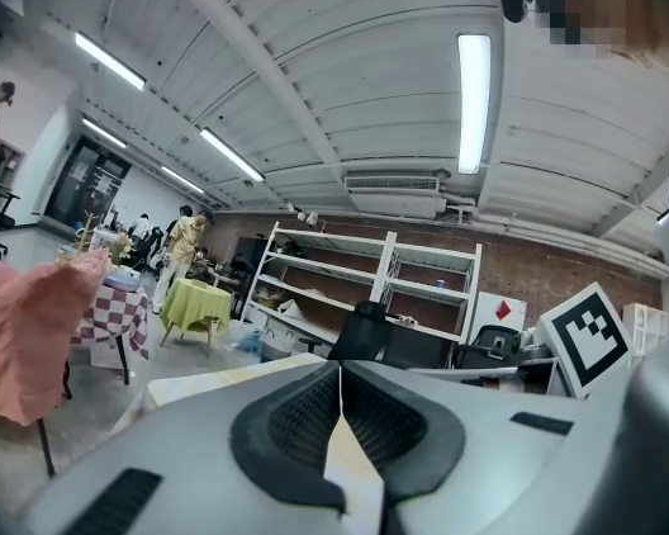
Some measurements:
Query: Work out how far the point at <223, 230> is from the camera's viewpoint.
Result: 507.0 centimetres
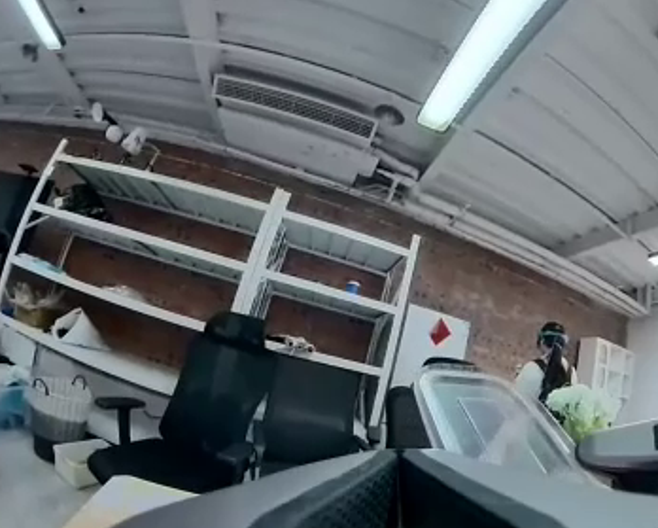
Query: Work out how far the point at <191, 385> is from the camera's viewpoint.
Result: 127.5 centimetres
